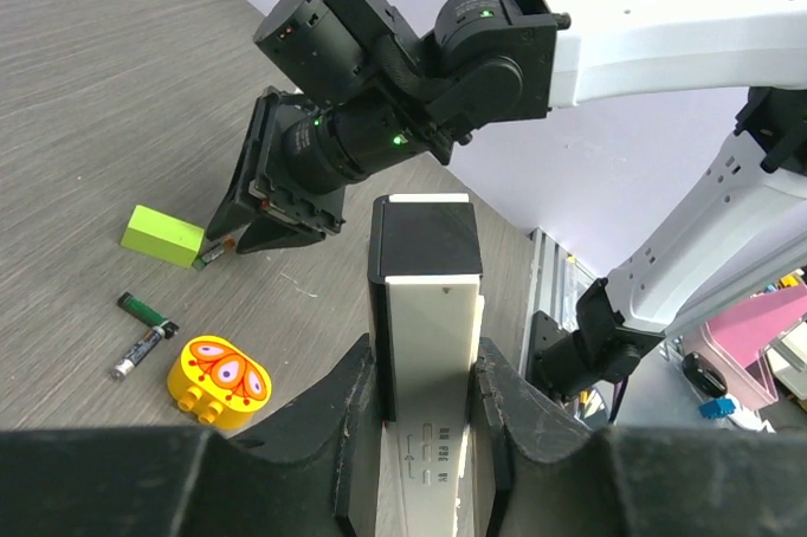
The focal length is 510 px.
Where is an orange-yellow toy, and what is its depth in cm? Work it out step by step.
Location: (218, 381)
Endpoints: (180, 357), (254, 412)
Apparent size = sqrt((254 - 180)^2 + (412 - 357)^2) = 92 px
Physical size: about 5.8 cm
Depth = focal length * physical size / apparent size = 510 * 5.8 / 92 = 32.2 cm
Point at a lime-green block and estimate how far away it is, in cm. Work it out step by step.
Location: (162, 237)
Endpoints: (156, 257), (171, 216)
Apparent size = sqrt((171 - 156)^2 + (257 - 216)^2) = 44 px
Physical size: about 3.3 cm
Depth = focal length * physical size / apparent size = 510 * 3.3 / 44 = 38.2 cm
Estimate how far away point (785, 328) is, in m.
0.898
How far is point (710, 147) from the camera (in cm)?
70.8
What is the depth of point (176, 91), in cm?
51.0
